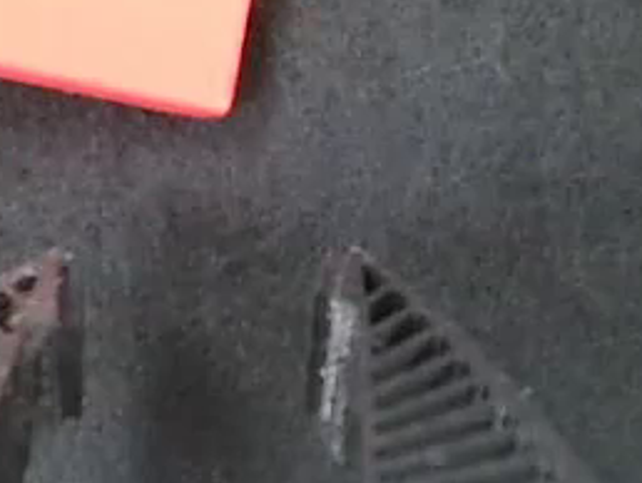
At what distance from the camera does pixel (513, 207) appear? (in cm) Answer in JSON.
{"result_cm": 14.4}

Let me check the distance from pixel (568, 173) to pixel (274, 319). (in cm) Answer in JSON.
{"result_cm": 4.0}

From this vantage point, how far off is pixel (274, 319)? (in cm) Answer in JSON.
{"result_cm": 14.2}

What distance separates pixel (511, 240) from pixel (513, 207)? (in cm) Answer in JSON.
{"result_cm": 0.4}

What depth would a depth sensor at the camera report for pixel (566, 265)? (in cm) Answer in JSON.
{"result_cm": 14.5}

distance camera pixel (571, 31)
(in cm) Answer in JSON.
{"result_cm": 14.3}

